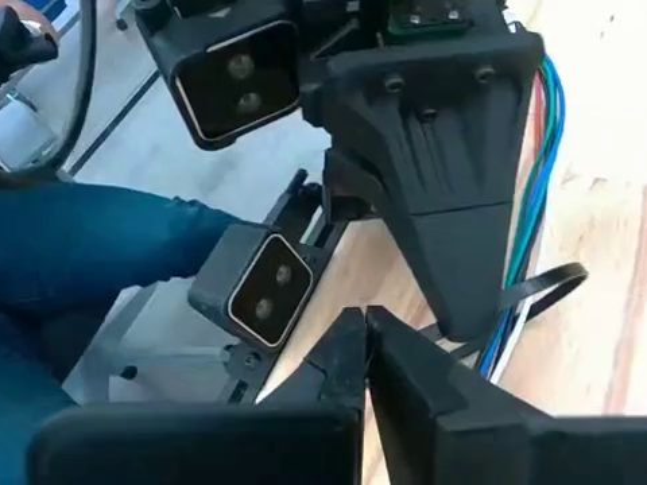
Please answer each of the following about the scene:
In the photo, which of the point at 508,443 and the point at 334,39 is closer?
the point at 508,443

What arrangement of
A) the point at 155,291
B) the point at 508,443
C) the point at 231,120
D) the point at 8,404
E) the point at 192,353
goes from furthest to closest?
1. the point at 155,291
2. the point at 192,353
3. the point at 8,404
4. the point at 231,120
5. the point at 508,443

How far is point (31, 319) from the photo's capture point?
0.808 m

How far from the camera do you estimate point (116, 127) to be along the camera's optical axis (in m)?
2.025

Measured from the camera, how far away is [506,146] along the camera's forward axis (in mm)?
124

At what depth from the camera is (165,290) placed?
131.5 cm

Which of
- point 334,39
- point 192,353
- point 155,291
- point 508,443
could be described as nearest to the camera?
point 508,443

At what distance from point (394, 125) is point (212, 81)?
0.065 metres

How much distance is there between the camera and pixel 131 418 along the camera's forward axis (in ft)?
0.115

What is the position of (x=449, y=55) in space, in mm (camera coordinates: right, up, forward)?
(34, 51, 119)

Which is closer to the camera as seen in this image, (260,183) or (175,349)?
(175,349)

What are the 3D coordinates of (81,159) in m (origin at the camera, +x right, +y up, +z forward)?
(-1.115, 0.382, 1.995)

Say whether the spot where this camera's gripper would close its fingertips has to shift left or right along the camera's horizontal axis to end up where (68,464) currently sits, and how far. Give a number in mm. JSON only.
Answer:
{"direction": "left", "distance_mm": 32}

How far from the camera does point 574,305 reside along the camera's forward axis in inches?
7.04

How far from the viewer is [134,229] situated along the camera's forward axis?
0.725m

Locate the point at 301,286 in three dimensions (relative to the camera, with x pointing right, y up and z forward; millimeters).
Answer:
(-11, -21, 213)

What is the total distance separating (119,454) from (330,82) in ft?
0.353

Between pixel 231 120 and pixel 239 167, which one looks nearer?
pixel 231 120

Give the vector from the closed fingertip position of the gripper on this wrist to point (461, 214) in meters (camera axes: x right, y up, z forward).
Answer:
(0.028, 0.027, 0.012)

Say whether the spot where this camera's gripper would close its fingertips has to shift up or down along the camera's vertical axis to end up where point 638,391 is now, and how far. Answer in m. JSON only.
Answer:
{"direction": "down", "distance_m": 0.035}

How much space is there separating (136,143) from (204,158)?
1.497 ft

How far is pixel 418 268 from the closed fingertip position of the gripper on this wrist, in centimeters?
2.5

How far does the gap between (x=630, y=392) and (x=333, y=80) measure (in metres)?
0.151

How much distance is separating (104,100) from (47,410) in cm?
194.8

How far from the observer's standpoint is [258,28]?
0.140 meters

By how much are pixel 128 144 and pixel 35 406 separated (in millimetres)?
1422

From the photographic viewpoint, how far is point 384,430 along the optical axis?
85 mm
